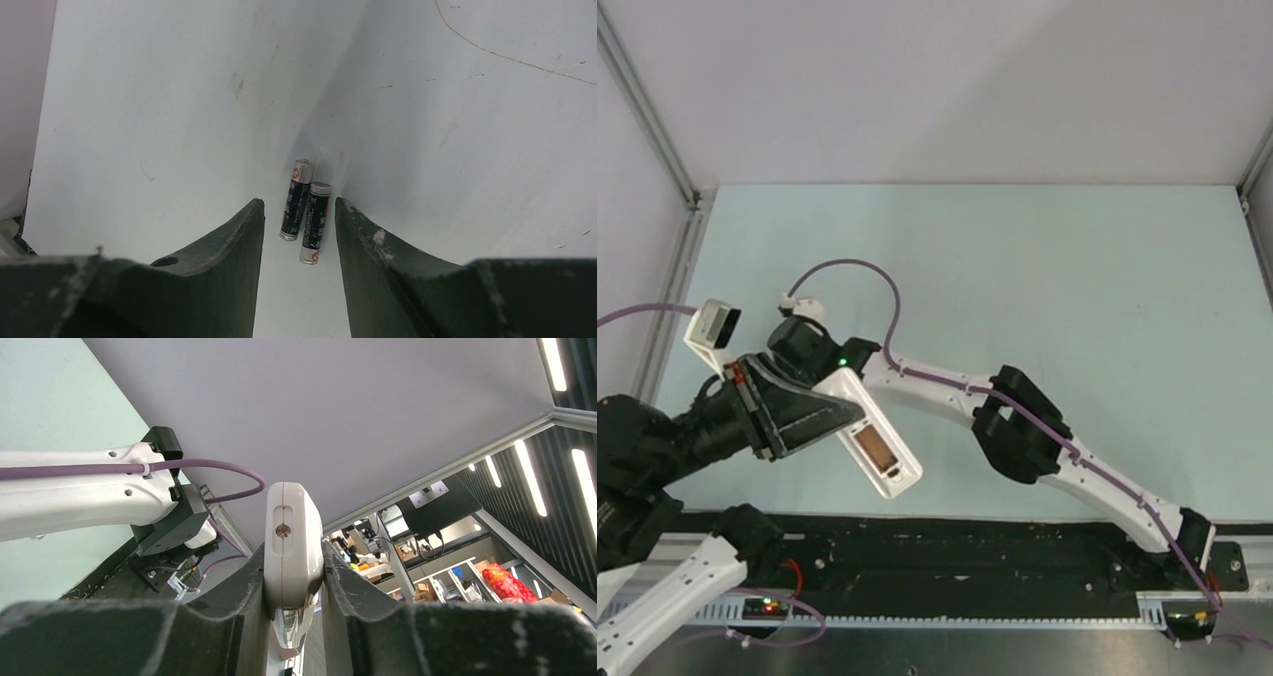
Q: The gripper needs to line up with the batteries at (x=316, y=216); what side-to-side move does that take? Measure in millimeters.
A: 8 mm right
